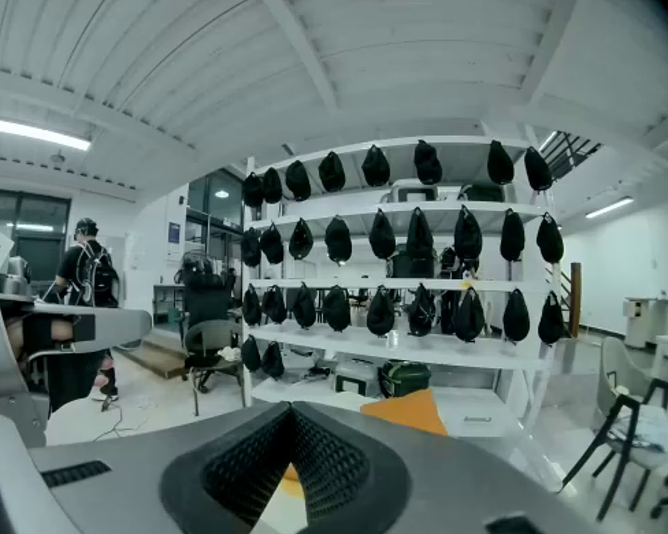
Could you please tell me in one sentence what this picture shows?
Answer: It shows a bright indoor workspace seen from above a gripper, with a white shelving rack hung with many black pouches.
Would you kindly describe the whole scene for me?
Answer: A white rack with rows of dark bags hanging from its shelves stands in the middle of a bright room with a pale ceiling. A person wearing a backpack stands on the left, near an office-style chair, and more chairs are on the right. Dark gripper jaws and an orange item are visible in the foreground.
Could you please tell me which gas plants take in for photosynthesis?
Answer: Carbon dioxide.
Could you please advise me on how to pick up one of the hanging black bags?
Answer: Grip the top gently and lift it free.
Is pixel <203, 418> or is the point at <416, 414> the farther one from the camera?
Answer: Pixel <203, 418>
